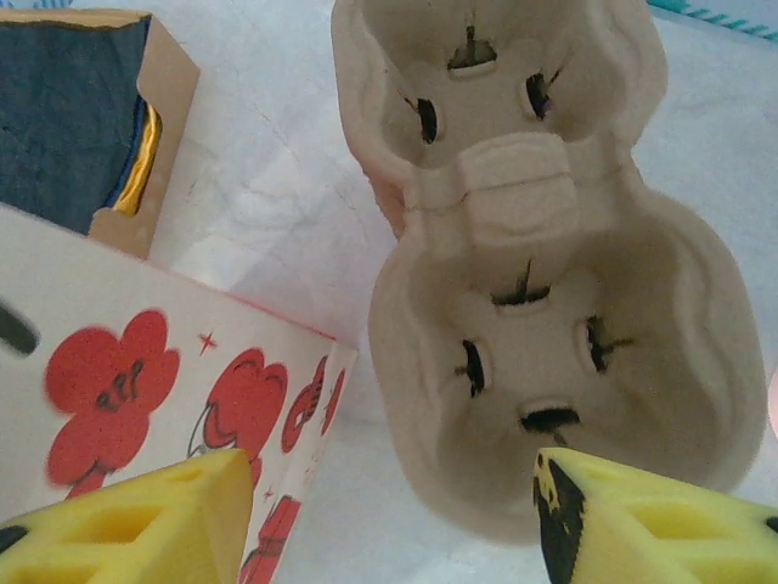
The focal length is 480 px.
With respect to the gripper tips, the lateral displacement of the tan carton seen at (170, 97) is 6.4 inches left.
Only counting the approach direction, the pulp cup carrier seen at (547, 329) is forward of the fingertip plane by 3.4 inches.
For alignment with the pulp cup carrier, the direction of travel is right.
The forward distance from the fingertips along the approach axis to the tan carton is 12.3 inches.
The TCP, moving up or down in the tool frame to center on the tan carton, needs to go 1.9 inches up.
